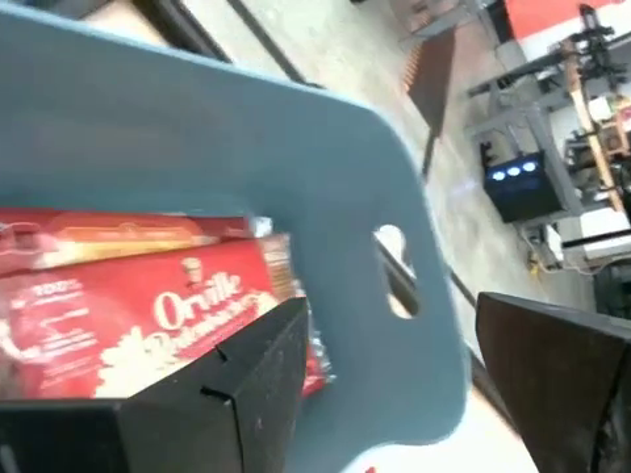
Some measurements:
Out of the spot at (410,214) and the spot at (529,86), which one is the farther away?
The spot at (529,86).
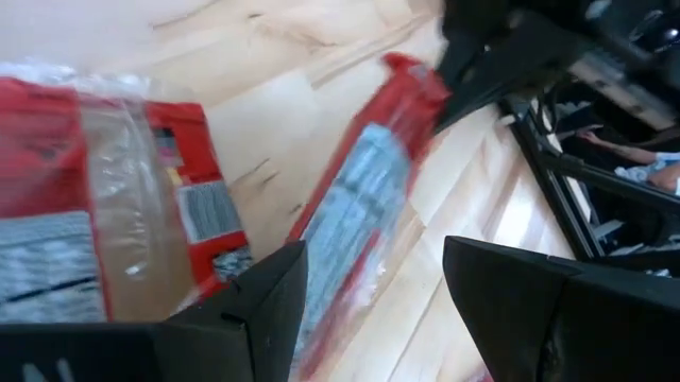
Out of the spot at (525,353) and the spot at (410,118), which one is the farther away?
The spot at (410,118).
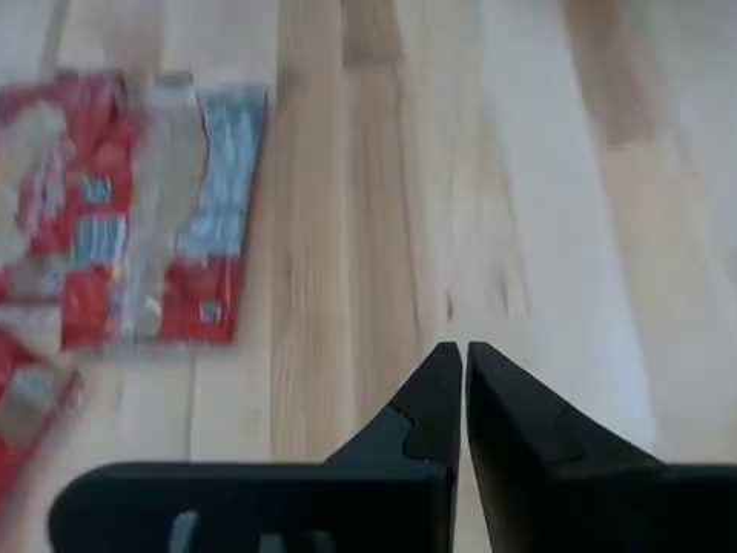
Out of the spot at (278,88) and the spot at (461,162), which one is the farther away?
The spot at (278,88).
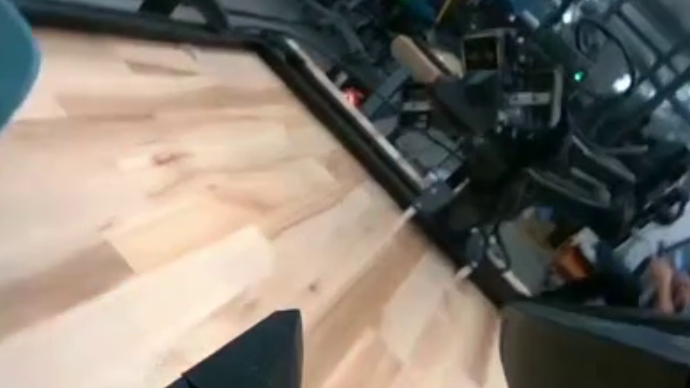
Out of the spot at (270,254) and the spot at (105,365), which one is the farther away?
The spot at (270,254).
